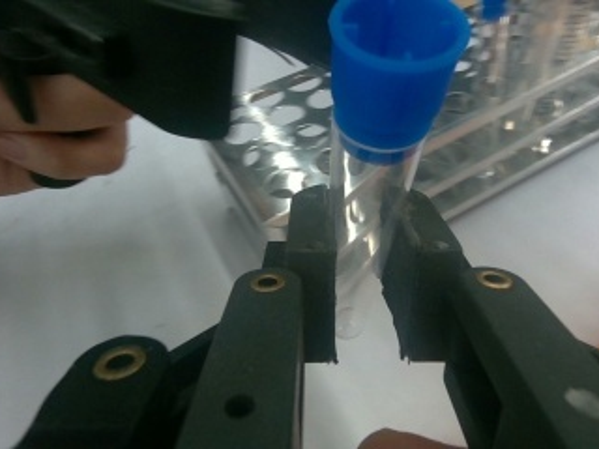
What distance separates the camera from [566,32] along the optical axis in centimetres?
19.2

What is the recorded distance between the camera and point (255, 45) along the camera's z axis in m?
0.443

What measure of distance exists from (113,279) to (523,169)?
0.256 metres

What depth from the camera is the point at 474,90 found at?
0.197 meters

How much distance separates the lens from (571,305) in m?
0.189

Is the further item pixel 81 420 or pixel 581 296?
pixel 581 296

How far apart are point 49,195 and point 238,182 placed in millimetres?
213

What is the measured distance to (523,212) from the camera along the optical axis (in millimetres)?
232

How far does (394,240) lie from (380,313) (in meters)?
0.126

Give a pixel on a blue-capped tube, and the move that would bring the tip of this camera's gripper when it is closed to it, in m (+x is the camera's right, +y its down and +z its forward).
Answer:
[371, 169], offset (-0.004, -0.016, -0.043)

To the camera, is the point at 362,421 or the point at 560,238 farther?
the point at 560,238

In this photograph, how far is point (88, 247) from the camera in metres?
0.273

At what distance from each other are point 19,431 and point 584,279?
11.14 inches

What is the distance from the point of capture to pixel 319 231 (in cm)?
8.3

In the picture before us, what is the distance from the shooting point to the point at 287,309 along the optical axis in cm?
6.5

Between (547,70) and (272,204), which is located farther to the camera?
(547,70)

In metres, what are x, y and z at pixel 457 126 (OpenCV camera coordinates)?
(0.072, -0.045, 0.181)

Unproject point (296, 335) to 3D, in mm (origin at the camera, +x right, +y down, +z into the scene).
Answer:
(0, 16, 59)
